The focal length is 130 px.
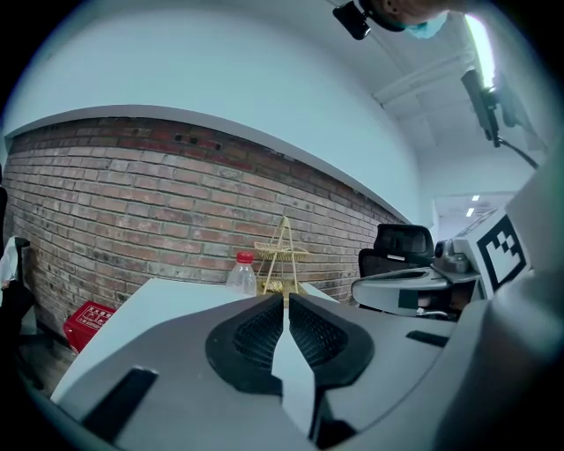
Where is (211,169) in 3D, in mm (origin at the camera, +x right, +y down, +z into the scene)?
(-319, -256, 518)

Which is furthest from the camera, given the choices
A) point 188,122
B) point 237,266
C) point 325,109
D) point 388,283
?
point 325,109

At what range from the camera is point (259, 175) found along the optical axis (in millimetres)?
619

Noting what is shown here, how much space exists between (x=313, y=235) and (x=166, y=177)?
30.99 inches

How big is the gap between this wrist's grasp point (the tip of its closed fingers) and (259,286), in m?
0.49

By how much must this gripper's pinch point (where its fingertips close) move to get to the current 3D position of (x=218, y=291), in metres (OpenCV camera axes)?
(-0.274, 0.205, 0.371)

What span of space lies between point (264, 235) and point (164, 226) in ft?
1.46

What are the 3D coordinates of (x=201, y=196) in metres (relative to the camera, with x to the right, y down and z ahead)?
(-0.348, -0.130, 0.507)

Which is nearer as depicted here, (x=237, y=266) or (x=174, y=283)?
(x=237, y=266)

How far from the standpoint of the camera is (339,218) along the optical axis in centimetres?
87.7

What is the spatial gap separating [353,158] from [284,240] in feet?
2.27

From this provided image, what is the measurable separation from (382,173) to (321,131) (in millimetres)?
719

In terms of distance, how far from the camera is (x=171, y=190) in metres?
0.45

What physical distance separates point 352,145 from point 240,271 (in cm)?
96.8

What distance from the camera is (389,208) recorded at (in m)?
1.09

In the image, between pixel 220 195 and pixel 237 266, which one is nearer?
pixel 237 266

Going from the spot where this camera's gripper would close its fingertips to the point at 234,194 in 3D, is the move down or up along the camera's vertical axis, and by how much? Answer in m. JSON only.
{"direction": "up", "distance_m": 0.203}

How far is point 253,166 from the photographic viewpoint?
23.78 inches

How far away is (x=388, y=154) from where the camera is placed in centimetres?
103.7

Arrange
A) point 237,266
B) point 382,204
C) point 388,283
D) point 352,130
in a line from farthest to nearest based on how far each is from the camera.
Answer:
point 382,204
point 352,130
point 237,266
point 388,283

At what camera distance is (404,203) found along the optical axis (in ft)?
4.14

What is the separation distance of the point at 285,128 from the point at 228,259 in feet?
2.12

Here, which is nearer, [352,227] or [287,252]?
[287,252]

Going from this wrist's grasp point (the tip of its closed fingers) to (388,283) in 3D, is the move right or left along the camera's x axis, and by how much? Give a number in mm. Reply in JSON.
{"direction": "right", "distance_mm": 93}

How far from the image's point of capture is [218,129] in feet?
1.56

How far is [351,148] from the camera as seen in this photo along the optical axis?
2.436 ft

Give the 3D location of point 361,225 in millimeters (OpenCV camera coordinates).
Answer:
(640, -20, 1006)
